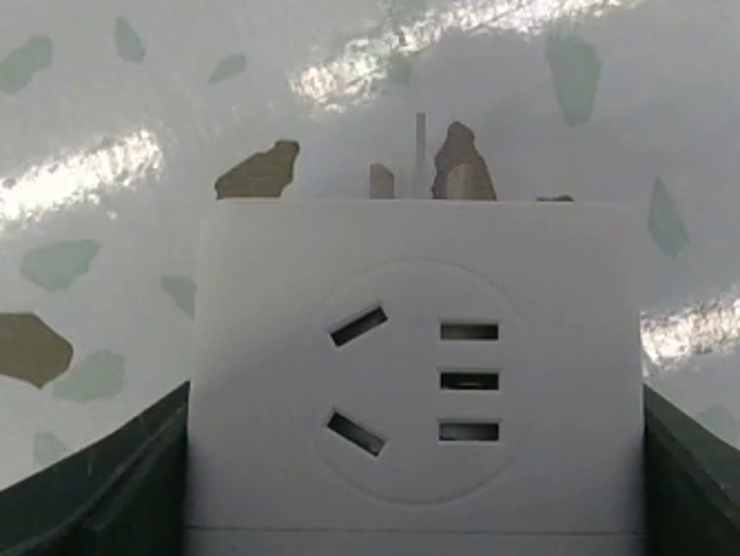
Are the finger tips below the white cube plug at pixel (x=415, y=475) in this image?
no

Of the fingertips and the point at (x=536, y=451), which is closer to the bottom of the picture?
the point at (x=536, y=451)

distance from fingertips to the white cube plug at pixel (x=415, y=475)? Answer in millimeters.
39

